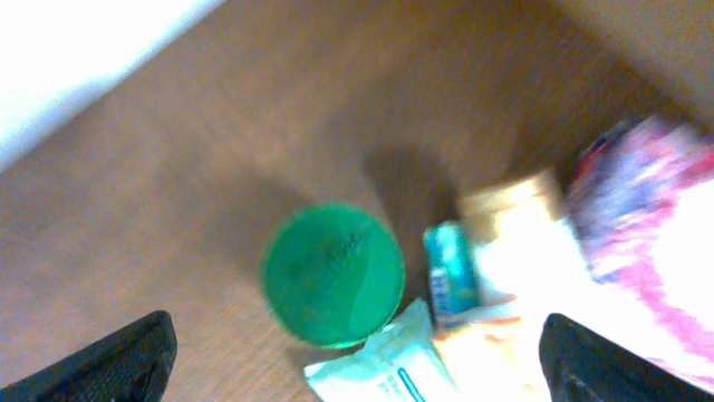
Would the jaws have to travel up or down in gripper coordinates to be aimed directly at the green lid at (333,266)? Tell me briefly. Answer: It's down in the gripper's frame.
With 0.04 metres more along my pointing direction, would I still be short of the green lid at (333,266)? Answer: yes
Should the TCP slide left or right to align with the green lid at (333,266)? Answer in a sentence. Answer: For alignment with the green lid at (333,266), the direction of travel is left.
